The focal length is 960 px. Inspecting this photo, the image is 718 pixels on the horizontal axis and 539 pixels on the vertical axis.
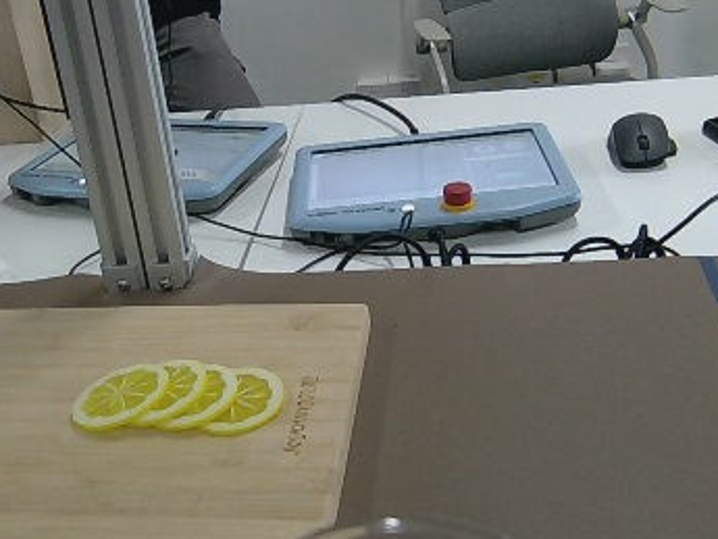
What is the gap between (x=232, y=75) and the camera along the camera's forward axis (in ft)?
5.25

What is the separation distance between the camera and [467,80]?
2.29 metres

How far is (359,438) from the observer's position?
0.55 meters

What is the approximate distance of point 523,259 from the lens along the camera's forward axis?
92.2 cm

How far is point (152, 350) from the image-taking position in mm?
616

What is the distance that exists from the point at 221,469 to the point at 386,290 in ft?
0.73

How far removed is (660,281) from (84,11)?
42.7 cm

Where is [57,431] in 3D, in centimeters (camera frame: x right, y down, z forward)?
(-17.3, 9.3, 55.0)

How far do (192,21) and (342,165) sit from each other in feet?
2.28

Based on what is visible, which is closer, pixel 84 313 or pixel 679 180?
pixel 84 313

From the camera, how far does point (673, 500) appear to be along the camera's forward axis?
19.31 inches

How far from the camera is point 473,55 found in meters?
2.23

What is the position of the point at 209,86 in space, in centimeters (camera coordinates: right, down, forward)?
(-24.8, -30.4, 157.1)

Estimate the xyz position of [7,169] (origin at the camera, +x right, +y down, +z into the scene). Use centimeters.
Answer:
(-47.1, -13.4, 126.5)

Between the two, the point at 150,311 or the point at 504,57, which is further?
the point at 504,57

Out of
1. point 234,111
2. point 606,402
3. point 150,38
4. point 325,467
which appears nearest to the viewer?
point 325,467

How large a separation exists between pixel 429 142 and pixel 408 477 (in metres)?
0.67

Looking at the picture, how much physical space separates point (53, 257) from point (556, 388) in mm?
629

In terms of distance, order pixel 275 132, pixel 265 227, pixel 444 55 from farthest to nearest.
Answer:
pixel 444 55, pixel 275 132, pixel 265 227

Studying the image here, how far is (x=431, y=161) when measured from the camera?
107.9cm

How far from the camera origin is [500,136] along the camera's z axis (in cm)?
112.7

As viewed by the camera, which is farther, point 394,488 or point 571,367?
point 571,367

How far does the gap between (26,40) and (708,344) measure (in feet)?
3.42
